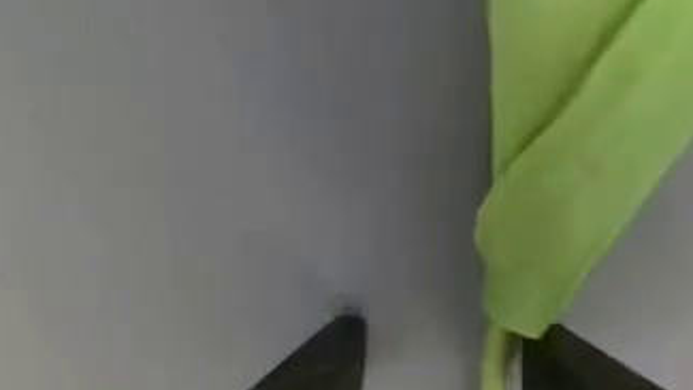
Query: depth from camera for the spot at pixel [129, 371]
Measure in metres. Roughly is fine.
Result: 0.09 m
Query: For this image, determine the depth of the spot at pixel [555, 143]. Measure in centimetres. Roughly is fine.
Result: 8 cm
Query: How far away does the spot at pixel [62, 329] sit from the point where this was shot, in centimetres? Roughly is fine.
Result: 9 cm
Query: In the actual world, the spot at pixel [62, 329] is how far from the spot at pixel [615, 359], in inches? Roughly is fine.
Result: 3 in
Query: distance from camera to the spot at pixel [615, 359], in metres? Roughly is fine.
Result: 0.09 m
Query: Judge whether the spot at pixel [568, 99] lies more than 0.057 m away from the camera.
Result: Yes
